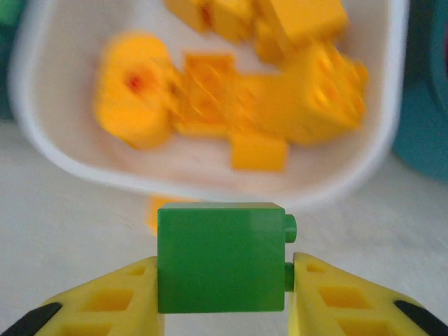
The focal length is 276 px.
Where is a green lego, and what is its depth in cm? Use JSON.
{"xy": [220, 258], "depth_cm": 8.2}
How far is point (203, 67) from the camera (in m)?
0.161
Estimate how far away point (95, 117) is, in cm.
16.0
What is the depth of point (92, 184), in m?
0.178
